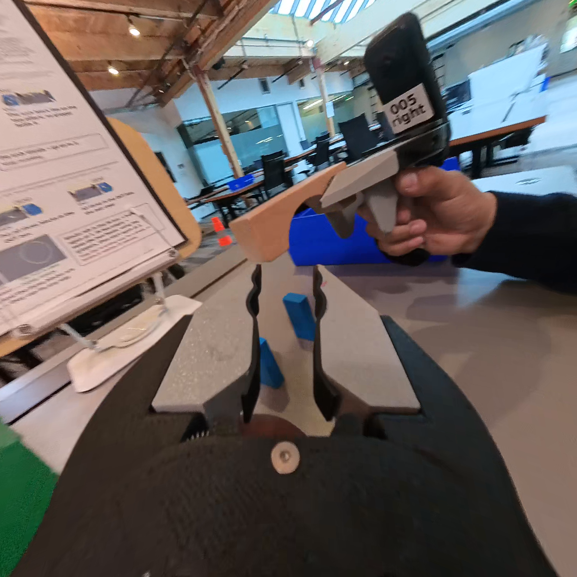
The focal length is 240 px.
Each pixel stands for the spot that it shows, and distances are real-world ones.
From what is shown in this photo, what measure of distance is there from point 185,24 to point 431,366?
6.46 m

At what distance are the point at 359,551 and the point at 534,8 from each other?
838.8 cm

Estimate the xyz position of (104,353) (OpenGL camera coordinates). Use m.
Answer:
(-0.331, -0.118, -0.435)

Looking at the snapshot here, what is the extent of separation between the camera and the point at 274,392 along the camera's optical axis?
25.3cm

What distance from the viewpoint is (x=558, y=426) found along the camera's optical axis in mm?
160

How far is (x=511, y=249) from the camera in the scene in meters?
0.24

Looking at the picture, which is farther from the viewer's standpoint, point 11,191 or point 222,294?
point 11,191

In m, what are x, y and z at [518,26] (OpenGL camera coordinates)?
(4.533, 5.160, -4.764)

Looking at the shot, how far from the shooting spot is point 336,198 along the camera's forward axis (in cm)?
16.0

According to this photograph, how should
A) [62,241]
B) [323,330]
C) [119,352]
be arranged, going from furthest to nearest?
1. [119,352]
2. [62,241]
3. [323,330]

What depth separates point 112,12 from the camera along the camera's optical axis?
3515 mm

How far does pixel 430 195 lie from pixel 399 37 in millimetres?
124

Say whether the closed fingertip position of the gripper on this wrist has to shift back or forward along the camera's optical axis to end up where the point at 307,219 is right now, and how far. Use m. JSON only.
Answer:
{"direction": "forward", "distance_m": 0.263}

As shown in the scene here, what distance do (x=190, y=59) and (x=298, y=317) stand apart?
6778 millimetres

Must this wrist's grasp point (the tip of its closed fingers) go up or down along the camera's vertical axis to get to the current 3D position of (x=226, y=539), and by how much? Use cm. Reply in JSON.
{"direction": "down", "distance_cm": 5.6}

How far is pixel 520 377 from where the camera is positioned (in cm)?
19.3

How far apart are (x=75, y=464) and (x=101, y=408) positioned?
0.01 metres

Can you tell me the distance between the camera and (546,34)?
456.5 centimetres

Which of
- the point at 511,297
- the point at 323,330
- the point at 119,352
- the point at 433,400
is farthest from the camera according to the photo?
the point at 119,352

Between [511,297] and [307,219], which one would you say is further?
[307,219]

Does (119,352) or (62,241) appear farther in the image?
(119,352)

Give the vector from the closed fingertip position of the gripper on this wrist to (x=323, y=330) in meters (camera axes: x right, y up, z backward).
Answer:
(0.013, -0.030, 0.066)

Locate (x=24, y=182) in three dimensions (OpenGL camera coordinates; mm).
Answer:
(-335, 135, -307)

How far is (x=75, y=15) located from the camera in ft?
11.16

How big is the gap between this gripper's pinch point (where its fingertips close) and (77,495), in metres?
0.12

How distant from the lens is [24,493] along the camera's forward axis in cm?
18.4

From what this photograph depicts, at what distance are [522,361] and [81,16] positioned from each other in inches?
234.90
